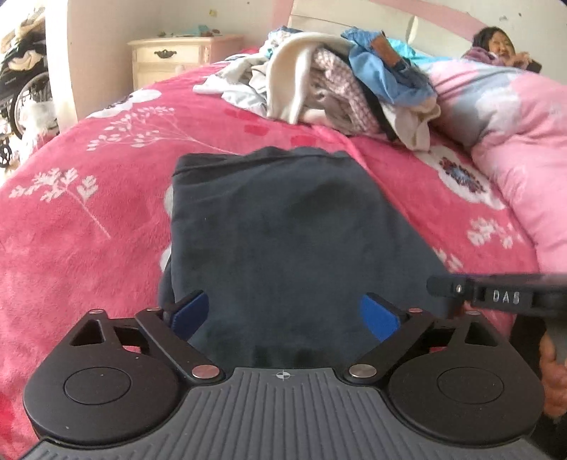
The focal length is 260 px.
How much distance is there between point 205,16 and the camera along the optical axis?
46.95 inches

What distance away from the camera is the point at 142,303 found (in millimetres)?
198

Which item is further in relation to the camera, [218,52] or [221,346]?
[218,52]

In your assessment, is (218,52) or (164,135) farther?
(218,52)

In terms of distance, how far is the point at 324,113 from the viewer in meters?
0.453

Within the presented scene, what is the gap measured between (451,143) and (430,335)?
0.708 metres

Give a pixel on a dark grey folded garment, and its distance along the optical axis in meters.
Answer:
(283, 230), 0.242 meters

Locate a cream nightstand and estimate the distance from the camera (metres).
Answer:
[170, 59], 1.069 metres

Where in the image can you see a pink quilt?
(513, 124)

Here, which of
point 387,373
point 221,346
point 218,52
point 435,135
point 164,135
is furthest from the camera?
point 218,52

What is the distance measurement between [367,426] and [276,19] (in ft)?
5.231

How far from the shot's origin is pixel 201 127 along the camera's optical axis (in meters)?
0.416

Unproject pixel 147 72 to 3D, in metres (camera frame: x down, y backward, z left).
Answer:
(-0.896, -1.140, 0.764)

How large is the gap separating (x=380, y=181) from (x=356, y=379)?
13.13 inches

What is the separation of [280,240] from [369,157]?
0.269 m

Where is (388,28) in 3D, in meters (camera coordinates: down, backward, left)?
(-1.048, -0.981, -0.535)

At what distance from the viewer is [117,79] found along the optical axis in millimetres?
1162

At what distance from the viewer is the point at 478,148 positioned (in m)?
0.502

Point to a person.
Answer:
[496,46]

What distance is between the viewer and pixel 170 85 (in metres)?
0.560

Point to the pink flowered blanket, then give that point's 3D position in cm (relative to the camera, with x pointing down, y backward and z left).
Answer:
(88,230), at (-0.2, -23.3, 21.4)

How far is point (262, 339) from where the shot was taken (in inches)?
6.98
